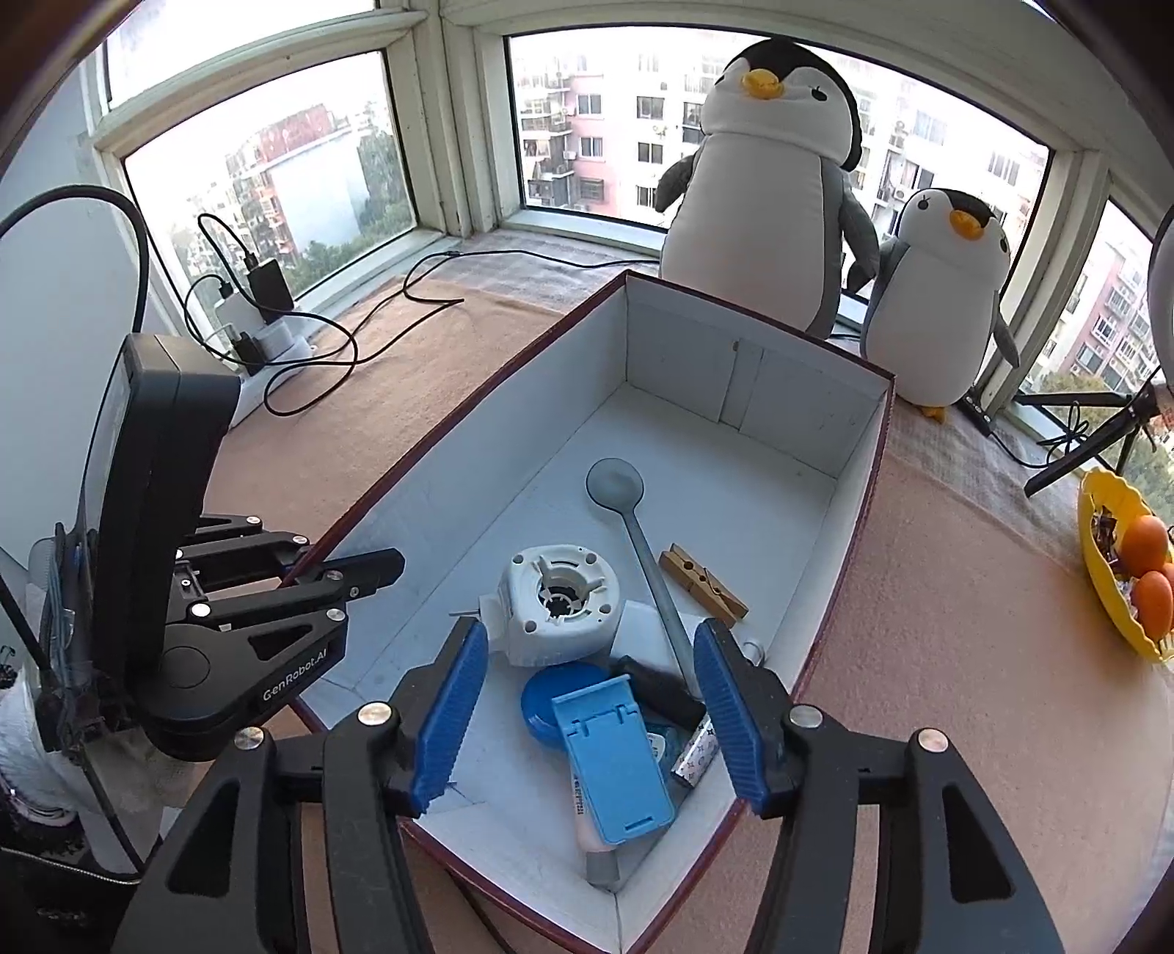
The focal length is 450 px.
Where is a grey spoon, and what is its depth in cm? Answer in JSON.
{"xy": [613, 481], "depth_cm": 28.7}
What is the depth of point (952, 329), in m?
0.266
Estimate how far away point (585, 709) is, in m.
0.191
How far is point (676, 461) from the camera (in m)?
0.309
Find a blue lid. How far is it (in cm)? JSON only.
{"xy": [556, 680], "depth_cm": 21.1}
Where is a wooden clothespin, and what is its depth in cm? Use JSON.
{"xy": [679, 564], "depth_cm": 25.2}
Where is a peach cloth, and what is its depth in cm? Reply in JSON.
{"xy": [960, 630], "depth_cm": 22.5}
